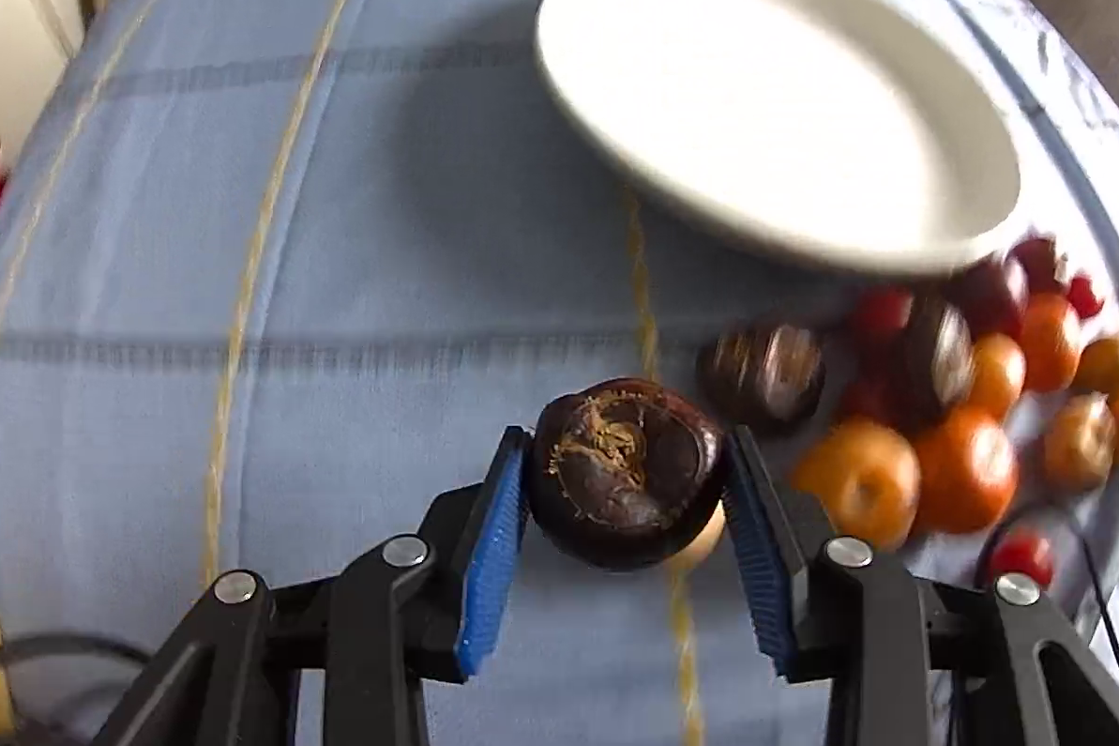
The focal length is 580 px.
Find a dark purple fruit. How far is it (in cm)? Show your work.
Location: (625, 485)
Edges: (623, 569), (626, 378)
Apparent span = sqrt((626 - 623)**2 + (569 - 378)**2) = 191 px
True span ~ 3.8 cm
Distance = focal length * true span / apparent span = 580 * 3.8 / 191 = 11.5 cm
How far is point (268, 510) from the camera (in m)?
0.157
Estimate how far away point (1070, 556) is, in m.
0.188
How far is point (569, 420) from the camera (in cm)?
11.1
